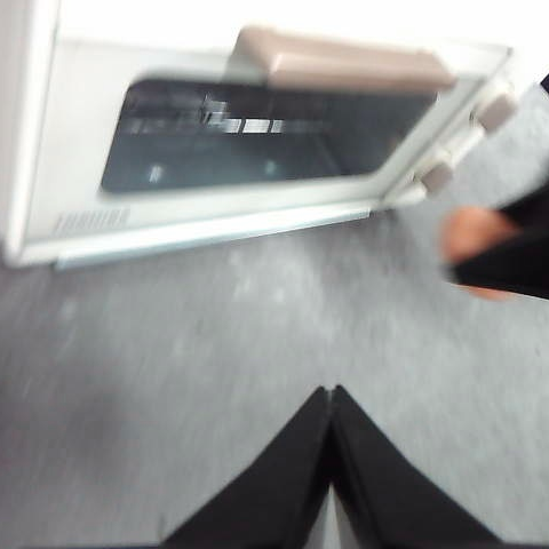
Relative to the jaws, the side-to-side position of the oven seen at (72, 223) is 142 mm to the left.
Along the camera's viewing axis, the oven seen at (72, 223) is 284 mm out.
